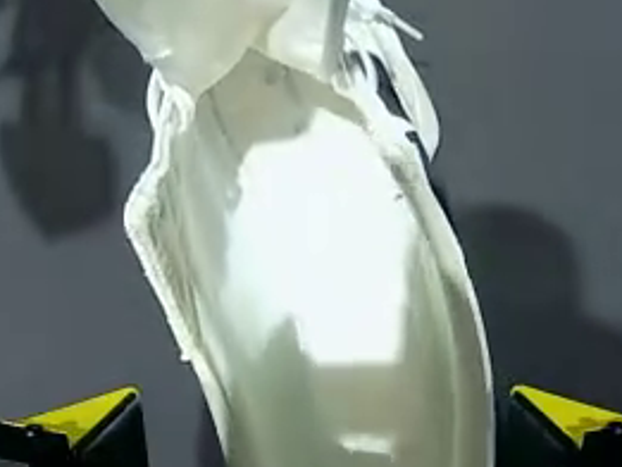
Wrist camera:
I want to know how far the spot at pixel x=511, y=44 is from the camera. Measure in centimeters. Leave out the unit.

22.8

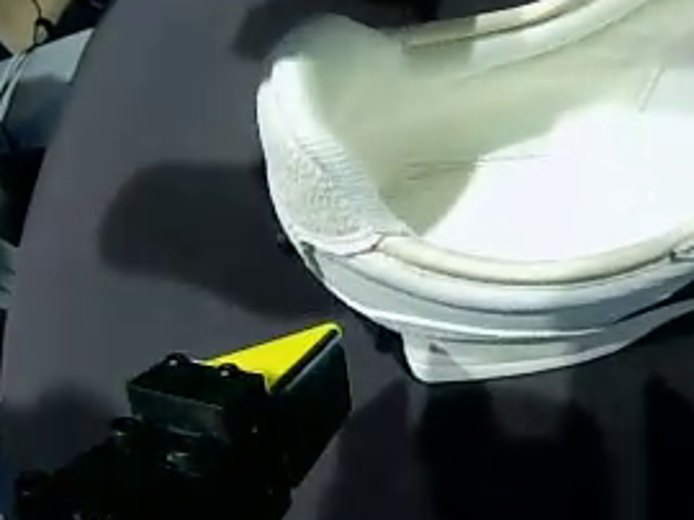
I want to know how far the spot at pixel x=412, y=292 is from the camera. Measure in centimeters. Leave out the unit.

11.9

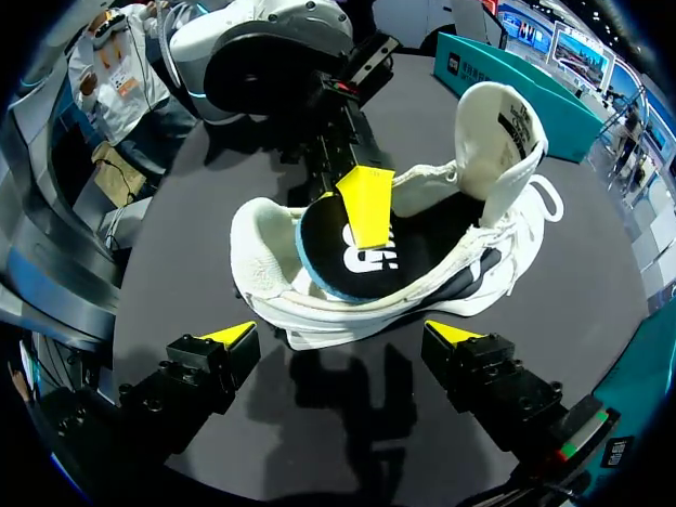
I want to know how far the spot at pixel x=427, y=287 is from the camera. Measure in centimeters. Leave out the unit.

10.1

